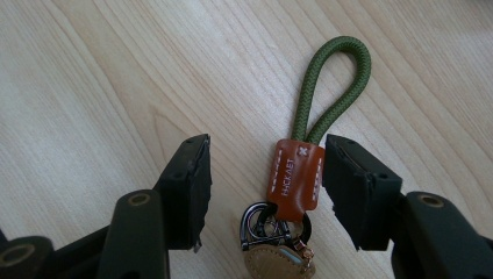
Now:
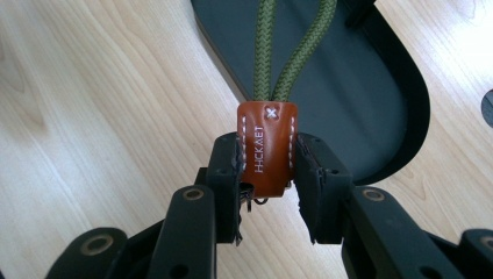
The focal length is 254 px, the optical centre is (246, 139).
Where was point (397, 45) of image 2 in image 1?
out of view
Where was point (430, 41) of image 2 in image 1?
out of view
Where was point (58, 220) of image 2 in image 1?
[50, 72]
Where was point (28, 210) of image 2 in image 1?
out of view
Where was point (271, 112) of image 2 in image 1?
moved
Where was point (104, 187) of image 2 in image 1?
[126, 15]
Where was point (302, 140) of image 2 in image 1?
on the gripper
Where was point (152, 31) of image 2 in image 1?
out of view
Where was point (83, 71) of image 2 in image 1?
out of view
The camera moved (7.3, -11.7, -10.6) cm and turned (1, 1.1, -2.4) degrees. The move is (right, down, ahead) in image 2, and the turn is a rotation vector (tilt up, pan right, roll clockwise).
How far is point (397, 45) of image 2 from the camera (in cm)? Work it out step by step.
Match in image 1: out of view, so can't triangulate
Depth ≈ 24.7 cm
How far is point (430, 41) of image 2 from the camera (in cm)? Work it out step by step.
Match in image 1: out of view, so can't triangulate
Depth ≈ 27.6 cm
